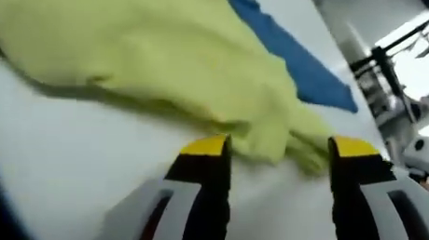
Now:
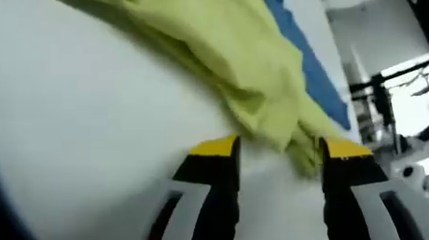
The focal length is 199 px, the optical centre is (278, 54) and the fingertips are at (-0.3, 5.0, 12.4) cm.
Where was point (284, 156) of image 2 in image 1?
[283, 164]
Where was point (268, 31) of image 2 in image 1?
[244, 53]
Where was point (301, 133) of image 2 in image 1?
[297, 141]
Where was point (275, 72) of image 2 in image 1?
[259, 93]
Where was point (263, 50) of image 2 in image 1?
[242, 75]
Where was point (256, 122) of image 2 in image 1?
[247, 146]
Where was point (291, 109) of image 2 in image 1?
[281, 124]
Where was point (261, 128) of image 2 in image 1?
[253, 151]
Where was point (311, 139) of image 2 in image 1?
[309, 144]
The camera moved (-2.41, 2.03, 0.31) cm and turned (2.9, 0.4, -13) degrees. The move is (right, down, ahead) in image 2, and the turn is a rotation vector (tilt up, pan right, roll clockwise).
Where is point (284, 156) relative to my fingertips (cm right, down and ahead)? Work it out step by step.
Same point in image 1: (283, 164)
Lens distortion: too large to triangulate
Depth by eye: about 16.2 cm
Right of the camera: about 0.6 cm
Down from the camera: about 9.2 cm
Offset = (right, down, depth) - fingertips = (0.6, 9.2, 16.2) - (-0.3, 5.0, 12.4) = (0.9, 4.2, 3.8) cm
Would closing now pinch that exact spot? no
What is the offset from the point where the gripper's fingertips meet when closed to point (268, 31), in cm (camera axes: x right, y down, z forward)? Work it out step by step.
Same point in image 1: (244, 53)
Lens distortion: small
Corrected for the turn = (244, 53) rotated by (-2.9, -0.4, 13) degrees = (243, 55)
Parallax in x = 243 - 268 = -25 px
Pixels from centre = 243 - 278 = -35 px
Depth = (focal length * move right - pixels from centre * move ahead) / parallax = (199 * (-2.41) - (-35) * 0.31) / (-25) = (-479.59 - (-10.85)) / (-25) = -468.74 / (-25) = 18.7 cm
Right of the camera = (x - centre x) * depth / focal length = (268 - 278) * 18.7 / 199 = -0.9 cm
Down from the camera = (y - centre y) * depth / focal length = (31 - 54) * 18.7 / 199 = -2.2 cm
Offset = (right, down, depth) - fingertips = (-0.9, -2.2, 18.7) - (-0.3, 5.0, 12.4) = (-0.6, -7.2, 6.3) cm
Would closing now pinch that exact spot? no
